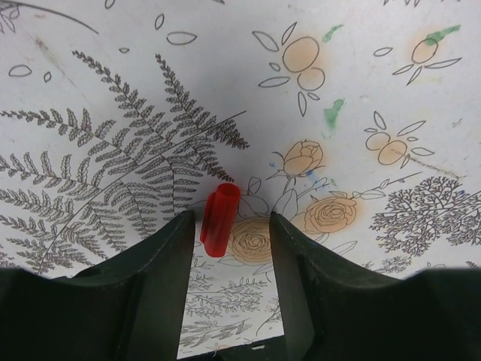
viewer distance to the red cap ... 13.3 cm
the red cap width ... 1.4 cm
